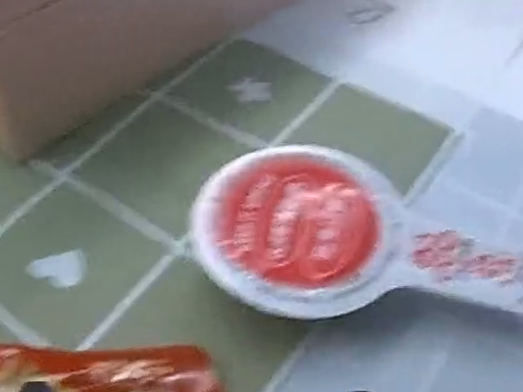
**Should a rope on the pink box at (26, 52) be pulled leftwards to centre it in the frame?**
no

**To move the pink box at (26, 52) toward the middle of the image, do I slide it right or left?**
right

